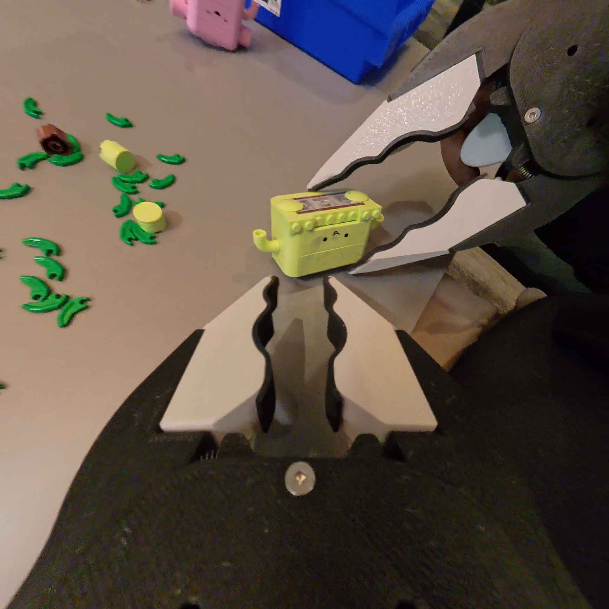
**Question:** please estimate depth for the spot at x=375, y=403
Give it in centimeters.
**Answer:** 6.9 centimeters

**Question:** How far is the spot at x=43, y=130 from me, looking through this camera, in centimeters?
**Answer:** 16.3 centimeters

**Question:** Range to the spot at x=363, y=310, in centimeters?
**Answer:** 10.5 centimeters

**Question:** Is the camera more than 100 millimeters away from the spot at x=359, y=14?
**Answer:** yes

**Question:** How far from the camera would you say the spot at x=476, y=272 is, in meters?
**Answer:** 0.258 meters

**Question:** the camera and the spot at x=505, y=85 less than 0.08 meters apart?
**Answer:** no

